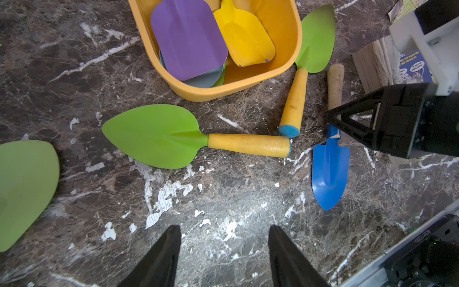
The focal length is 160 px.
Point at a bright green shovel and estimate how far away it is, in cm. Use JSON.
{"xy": [318, 23], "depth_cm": 25.0}
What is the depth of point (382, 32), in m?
0.302
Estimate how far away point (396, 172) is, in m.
0.292
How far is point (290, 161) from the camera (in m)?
0.240
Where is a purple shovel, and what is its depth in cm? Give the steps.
Position in the image: (193, 49)
Edges: (159, 46), (216, 23)
Size in the image = sqrt((216 - 159)^2 + (46 - 23)^2) = 61 px
True size ≈ 6.9 cm
Depth = focal length * true size / size in the image = 160 * 6.9 / 61 = 18.1 cm
